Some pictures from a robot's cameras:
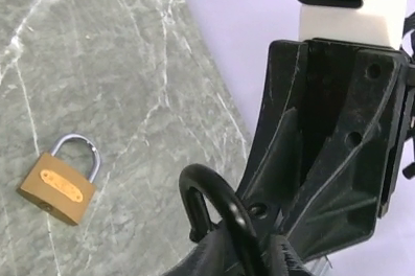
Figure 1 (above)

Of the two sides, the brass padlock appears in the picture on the left.
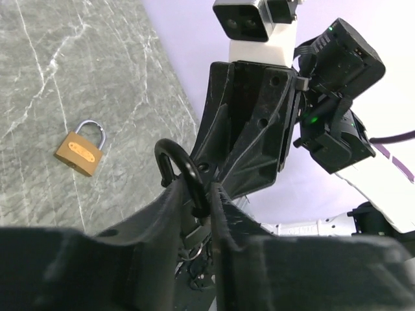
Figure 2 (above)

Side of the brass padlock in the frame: left.
